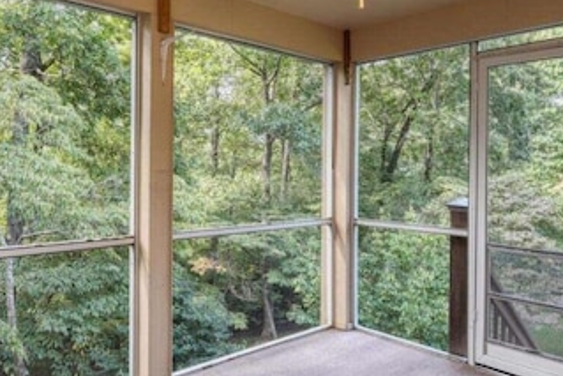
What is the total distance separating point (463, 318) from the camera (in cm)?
377

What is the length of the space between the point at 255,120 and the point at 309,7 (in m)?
0.97

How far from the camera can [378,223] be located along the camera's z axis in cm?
422

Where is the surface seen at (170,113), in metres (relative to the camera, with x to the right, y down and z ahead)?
(-0.70, -0.46, 2.92)

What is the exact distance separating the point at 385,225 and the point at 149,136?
220cm

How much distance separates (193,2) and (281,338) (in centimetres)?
267

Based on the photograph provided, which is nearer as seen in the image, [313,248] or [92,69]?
[92,69]

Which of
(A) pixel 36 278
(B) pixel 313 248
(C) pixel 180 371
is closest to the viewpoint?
(A) pixel 36 278

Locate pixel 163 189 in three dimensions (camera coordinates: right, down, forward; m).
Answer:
(-0.75, 0.01, 2.92)

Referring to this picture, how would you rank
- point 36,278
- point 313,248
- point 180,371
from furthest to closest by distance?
point 313,248
point 180,371
point 36,278

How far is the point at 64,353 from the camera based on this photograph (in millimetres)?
2922

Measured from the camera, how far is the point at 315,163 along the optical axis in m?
4.28

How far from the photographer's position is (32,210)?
2.73m

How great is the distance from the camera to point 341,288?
4368 mm

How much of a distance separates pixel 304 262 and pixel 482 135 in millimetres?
1727

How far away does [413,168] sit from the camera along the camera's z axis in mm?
4082

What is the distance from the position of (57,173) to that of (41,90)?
53 cm

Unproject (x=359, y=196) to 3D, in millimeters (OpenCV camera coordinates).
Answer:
(645, 66, 4355)

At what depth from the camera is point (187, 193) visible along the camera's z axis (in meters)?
3.39

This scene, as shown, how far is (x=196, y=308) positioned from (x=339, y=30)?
8.45 ft

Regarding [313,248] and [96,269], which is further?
[313,248]

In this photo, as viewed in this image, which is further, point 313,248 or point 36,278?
point 313,248

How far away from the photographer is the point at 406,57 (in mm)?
4033
